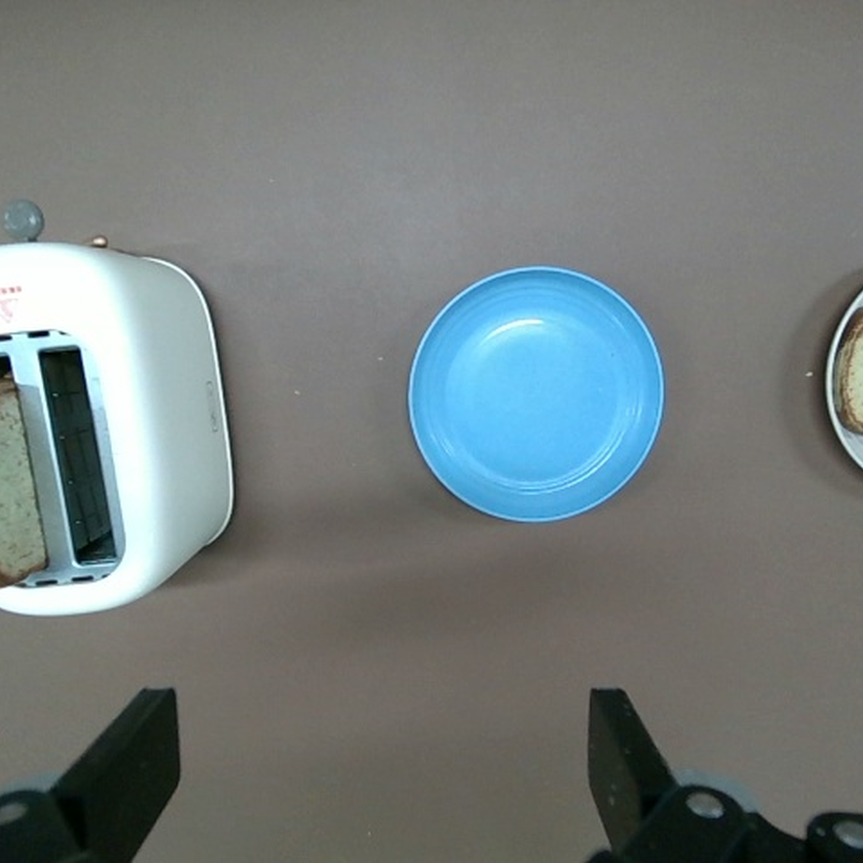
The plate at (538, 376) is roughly 0.20 metres across.
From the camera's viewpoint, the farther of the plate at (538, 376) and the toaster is the plate.
